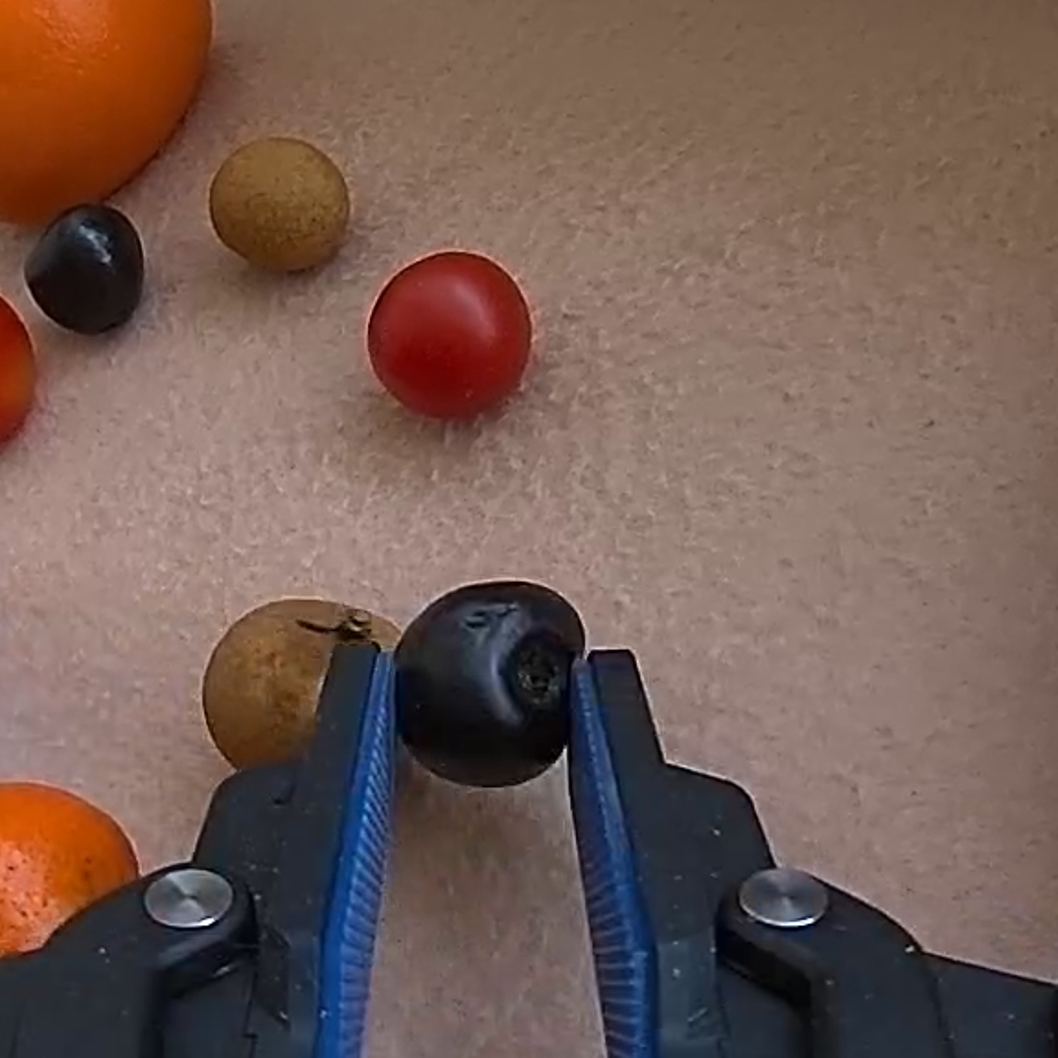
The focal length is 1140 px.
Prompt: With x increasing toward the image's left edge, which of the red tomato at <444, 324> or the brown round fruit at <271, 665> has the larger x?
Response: The brown round fruit

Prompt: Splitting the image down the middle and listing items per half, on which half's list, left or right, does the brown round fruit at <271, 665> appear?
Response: Left

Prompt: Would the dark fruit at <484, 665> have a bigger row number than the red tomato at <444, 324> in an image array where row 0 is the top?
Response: Yes

